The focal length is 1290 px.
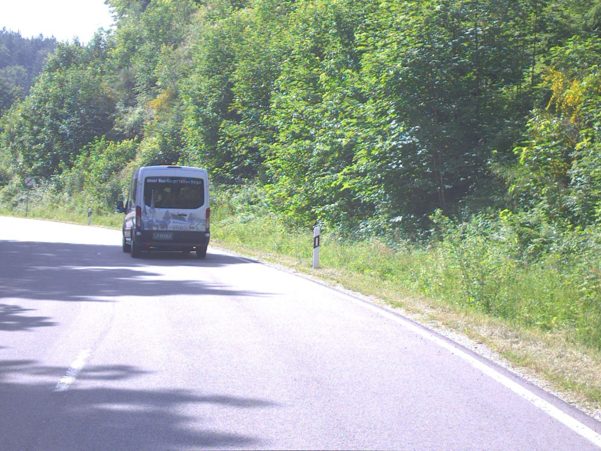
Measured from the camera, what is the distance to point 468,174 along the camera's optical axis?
3377cm

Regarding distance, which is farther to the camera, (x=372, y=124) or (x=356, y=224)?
(x=356, y=224)

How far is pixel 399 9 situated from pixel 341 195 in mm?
5990

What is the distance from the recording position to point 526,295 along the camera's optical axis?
70.8 ft

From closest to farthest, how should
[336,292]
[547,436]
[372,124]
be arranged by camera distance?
[547,436] < [336,292] < [372,124]

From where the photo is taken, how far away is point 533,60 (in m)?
35.2

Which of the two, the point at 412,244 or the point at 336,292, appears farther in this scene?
the point at 412,244

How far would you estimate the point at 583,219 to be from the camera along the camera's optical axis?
24.4m

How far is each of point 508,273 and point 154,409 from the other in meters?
13.1

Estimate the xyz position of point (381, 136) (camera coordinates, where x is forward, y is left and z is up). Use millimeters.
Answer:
(34940, -2204, 2390)

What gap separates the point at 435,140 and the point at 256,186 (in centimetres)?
2591

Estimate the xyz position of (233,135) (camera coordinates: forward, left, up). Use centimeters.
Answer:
(6096, 317, 424)

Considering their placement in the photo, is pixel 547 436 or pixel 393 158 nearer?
pixel 547 436

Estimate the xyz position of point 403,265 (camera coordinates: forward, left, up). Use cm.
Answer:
(2918, -233, -90)

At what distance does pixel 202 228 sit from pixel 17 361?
20580 millimetres

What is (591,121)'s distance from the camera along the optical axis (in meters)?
28.9

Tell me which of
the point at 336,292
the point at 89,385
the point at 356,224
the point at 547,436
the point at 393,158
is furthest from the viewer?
the point at 356,224

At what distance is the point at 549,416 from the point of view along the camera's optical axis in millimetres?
9531

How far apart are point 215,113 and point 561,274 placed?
45.0 meters

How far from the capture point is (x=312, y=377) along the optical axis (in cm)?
1135

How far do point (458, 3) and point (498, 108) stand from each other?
3.29 meters

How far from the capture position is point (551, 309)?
20104 mm

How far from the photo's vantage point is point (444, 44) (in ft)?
103
